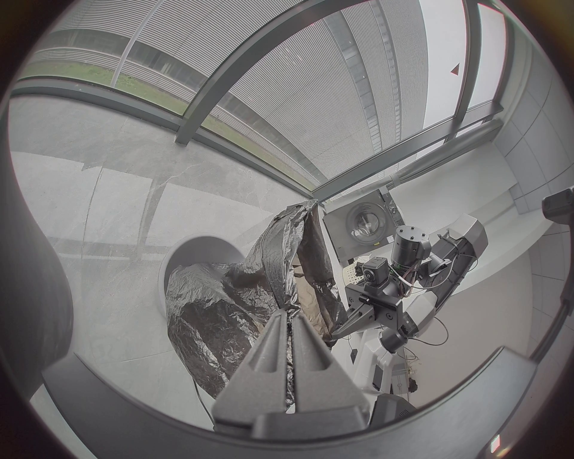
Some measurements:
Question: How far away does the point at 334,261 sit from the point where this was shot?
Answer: approximately 160.1 centimetres

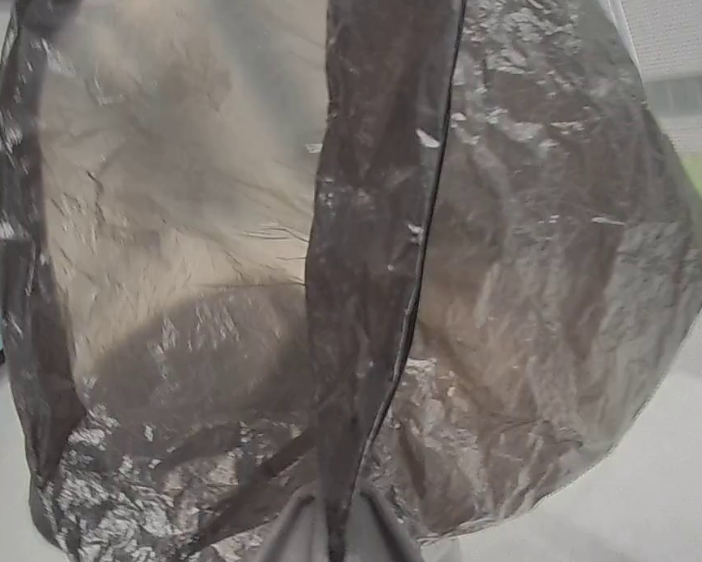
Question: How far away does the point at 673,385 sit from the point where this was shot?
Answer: approximately 54.1 centimetres

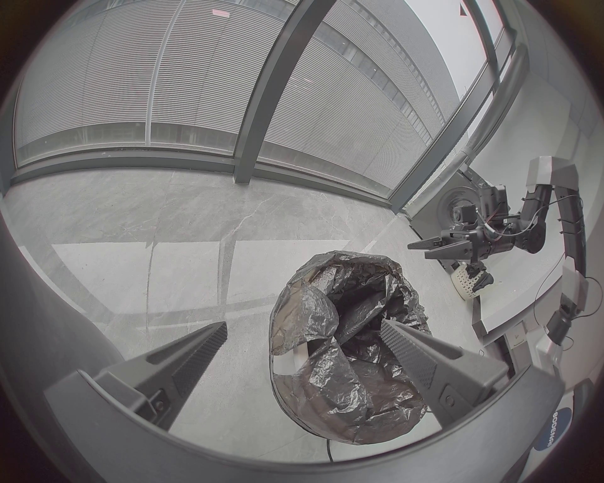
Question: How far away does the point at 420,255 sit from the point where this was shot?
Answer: approximately 110.0 centimetres

